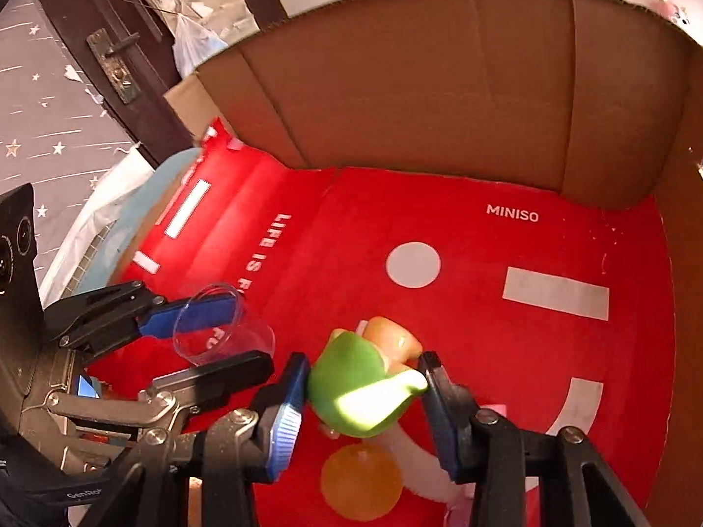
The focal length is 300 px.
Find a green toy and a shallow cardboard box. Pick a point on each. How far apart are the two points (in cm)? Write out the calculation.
Green toy: at (360, 389), depth ≈ 9.7 cm
Shallow cardboard box: at (576, 94), depth ≈ 10.2 cm
Gap across the image ≈ 17.2 cm
Depth gap = 10.2 - 9.7 = 0.5 cm
Total distance = √(gap across the image² + depth gap²) = √(17.2² + 0.5²) = 17.2 cm
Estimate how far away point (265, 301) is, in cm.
19.9
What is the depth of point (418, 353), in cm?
11.6
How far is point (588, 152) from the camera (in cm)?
12.5
